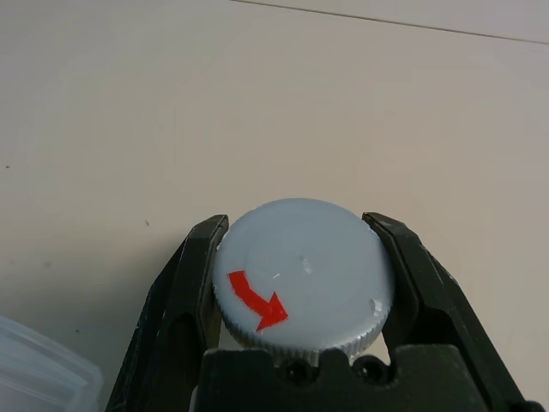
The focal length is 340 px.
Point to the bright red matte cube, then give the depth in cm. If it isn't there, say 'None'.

None

